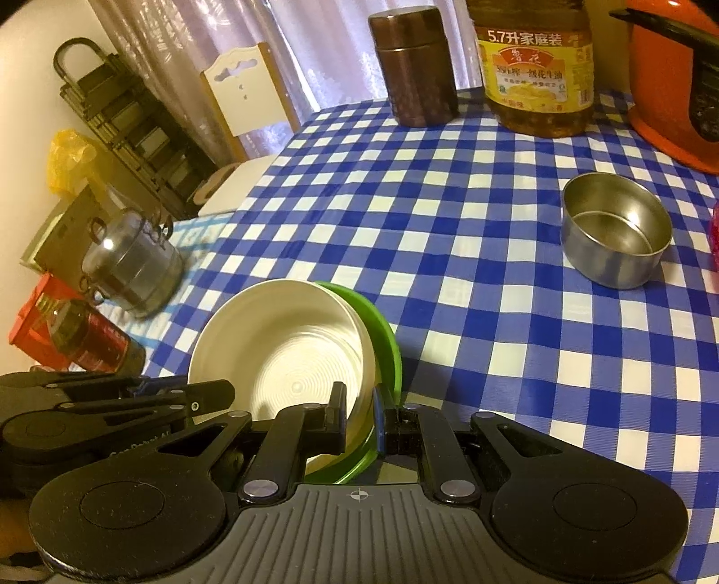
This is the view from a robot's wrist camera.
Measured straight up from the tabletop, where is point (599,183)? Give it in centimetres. approximately 4.1 cm
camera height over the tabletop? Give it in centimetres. approximately 23.9 cm
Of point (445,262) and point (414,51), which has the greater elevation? point (414,51)
